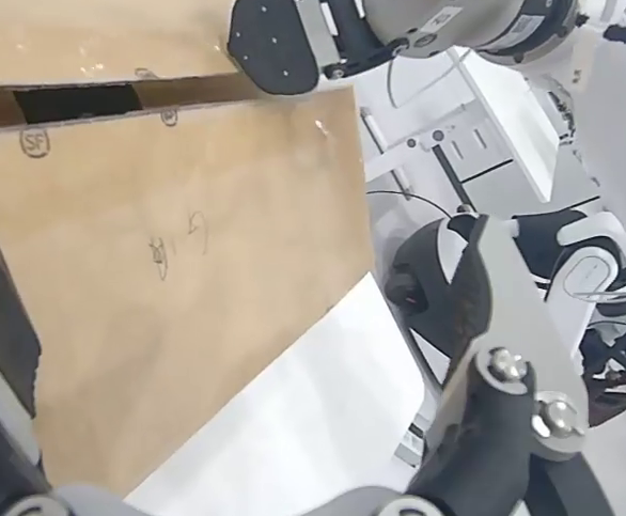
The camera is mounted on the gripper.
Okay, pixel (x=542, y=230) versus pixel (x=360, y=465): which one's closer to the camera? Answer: pixel (x=360, y=465)
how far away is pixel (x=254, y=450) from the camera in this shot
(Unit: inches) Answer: 17.2
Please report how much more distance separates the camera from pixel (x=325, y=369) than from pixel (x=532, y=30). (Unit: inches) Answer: 11.1
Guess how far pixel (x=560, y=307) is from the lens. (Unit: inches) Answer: 75.4
